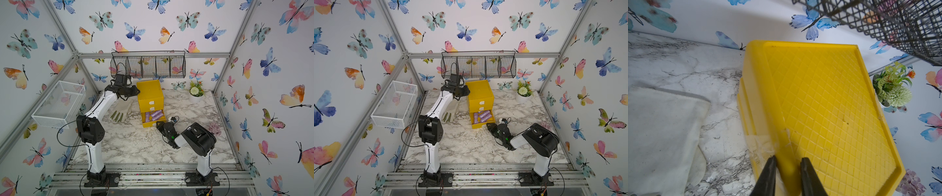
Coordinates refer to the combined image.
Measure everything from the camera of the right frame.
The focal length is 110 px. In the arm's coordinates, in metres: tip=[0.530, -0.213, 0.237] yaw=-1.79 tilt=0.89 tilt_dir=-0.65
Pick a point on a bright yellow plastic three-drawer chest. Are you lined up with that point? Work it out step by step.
Bright yellow plastic three-drawer chest: pixel (823, 101)
Where the gripper would land, going straight down: (786, 162)
Gap right in the picture ~ 0.046 m
Gap up in the picture ~ 0.056 m
Picture right, in the arm's axes = (cos(yaw), sin(yaw)) = (cos(-1.79), sin(-1.79)) = (-0.217, -0.976)
Picture up, in the arm's axes = (-sin(yaw), cos(yaw)) = (0.976, -0.217)
Move = gap right * picture right + gap up * picture up = 0.046 * (-0.217, -0.976) + 0.056 * (0.976, -0.217) = (0.045, -0.057) m
New position = tip + move = (0.530, -0.213) + (0.045, -0.057) = (0.575, -0.270) m
Distance to move = sqrt(0.045**2 + (-0.057)**2) = 0.073 m
Lined up (within 0.02 m)? 0.073 >= 0.02, so no
